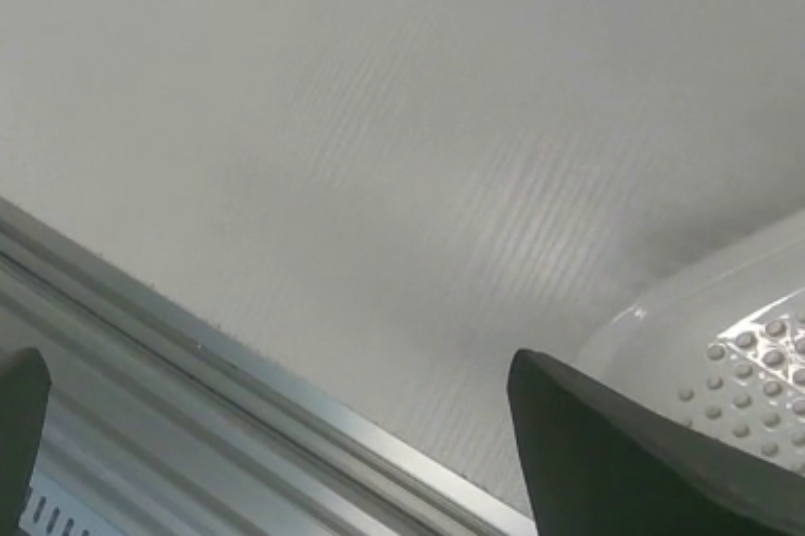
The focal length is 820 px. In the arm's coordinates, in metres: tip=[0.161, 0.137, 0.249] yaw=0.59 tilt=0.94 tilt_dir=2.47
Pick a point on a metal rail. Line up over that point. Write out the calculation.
Metal rail: pixel (132, 390)
Where the gripper would land: (487, 291)
Offset right in the image ≈ -0.192 m
Offset up in the image ≈ -0.059 m
Image right, in the arm's axes = (cos(yaw), sin(yaw)) = (cos(0.59), sin(0.59)) = (0.831, 0.556)
Image up, in the arm's axes = (-sin(yaw), cos(yaw)) = (-0.556, 0.831)
Move = offset right * image right + offset up * image up = -0.192 * (0.831, 0.556) + (-0.059) * (-0.556, 0.831) = (-0.127, -0.156) m
Goal = tip + move = (0.161, 0.137) + (-0.127, -0.156) = (0.034, -0.019) m
Distance to move = sqrt((-0.127)^2 + (-0.156)^2) = 0.201 m
Lined up before moving (within 0.02 m)? 0.201 >= 0.02, so no
